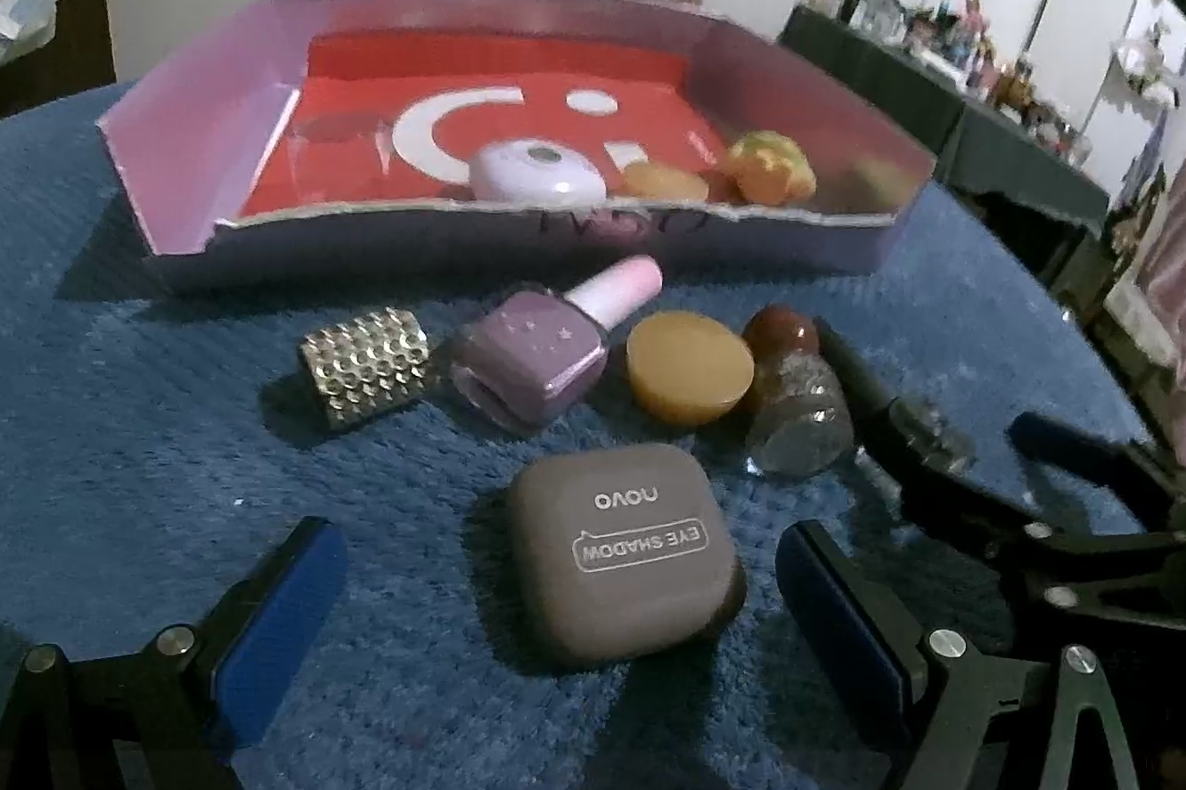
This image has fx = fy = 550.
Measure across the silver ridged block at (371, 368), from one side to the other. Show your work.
True size ≈ 2.5 cm
Edge pixels: (352, 319), (389, 411)
Size in the image = √((389 - 352)² + (411 - 319)²) = 99 px
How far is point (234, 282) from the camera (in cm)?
15.5
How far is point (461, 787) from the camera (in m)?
0.08
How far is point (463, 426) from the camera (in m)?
0.14
